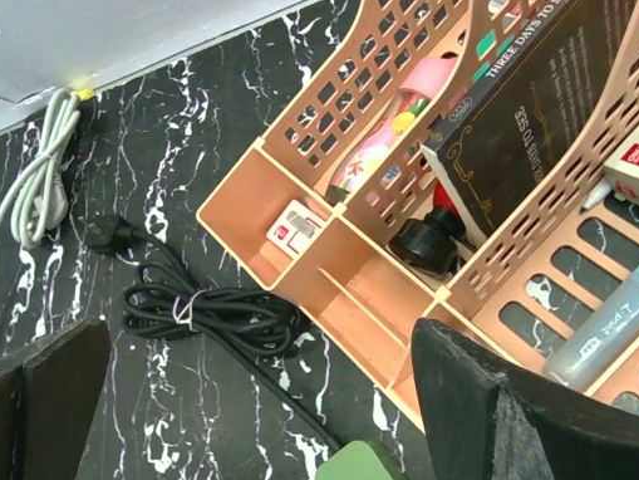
**Question:** If you measured straight from the spot at pixel (353,385) to the spot at pixel (525,179) with a ruler, what would you get? A rough figure will do. Say it as you would aloud.
**Answer:** eighteen centimetres

**Question:** Find the distance between the spot at pixel (542,60) and the camera. A rough figure will do. Say it as you would aloud.
**Answer:** twenty-six centimetres

**Question:** In terms of distance from the camera, does the spot at pixel (53,20) exceed the spot at pixel (525,179)? Answer yes or no.
**Answer:** yes

